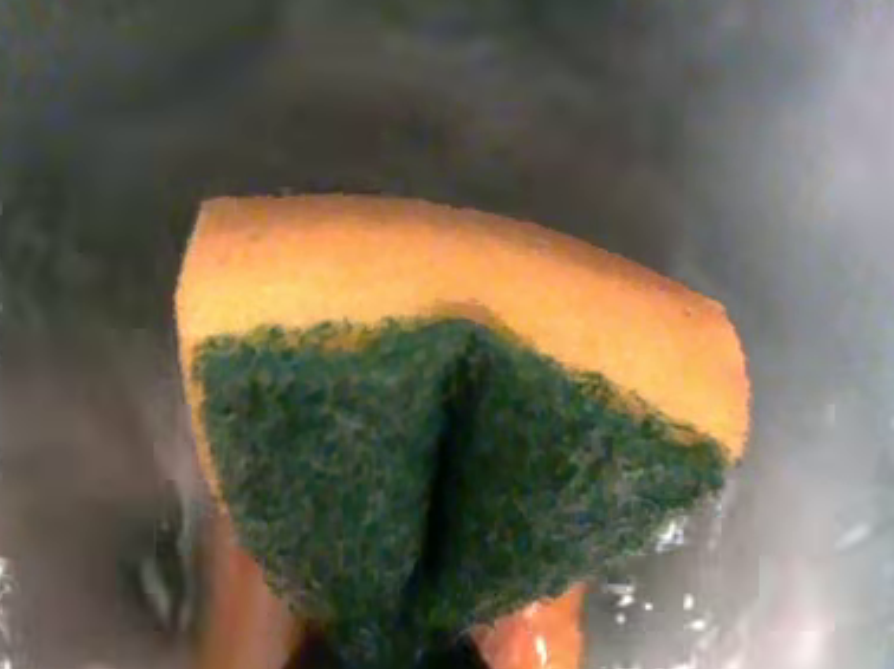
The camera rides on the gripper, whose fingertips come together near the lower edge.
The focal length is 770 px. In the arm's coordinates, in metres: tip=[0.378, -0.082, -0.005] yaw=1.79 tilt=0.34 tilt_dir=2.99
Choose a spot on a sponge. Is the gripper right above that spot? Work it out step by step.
Sponge: at (450, 462)
Going straight down, the gripper lands at: (378, 648)
Gap right in the image ≈ 0.004 m
Gap up in the image ≈ 0.029 m
Image right, in the arm's axes = (cos(yaw), sin(yaw)) = (cos(1.79), sin(1.79)) = (-0.217, 0.976)
Image up, in the arm's axes = (-sin(yaw), cos(yaw)) = (-0.976, -0.217)
Move = gap right · image right + gap up · image up = 0.004 · (-0.217, 0.976) + 0.029 · (-0.976, -0.217) = (-0.029, -0.002) m
New position = tip + move = (0.378, -0.082) + (-0.029, -0.002) = (0.349, -0.084) m
Distance to move = √((-0.029)² + (-0.002)²) = 0.029 m
Lined up (within 0.02 m)? 0.029 ≥ 0.02, so no
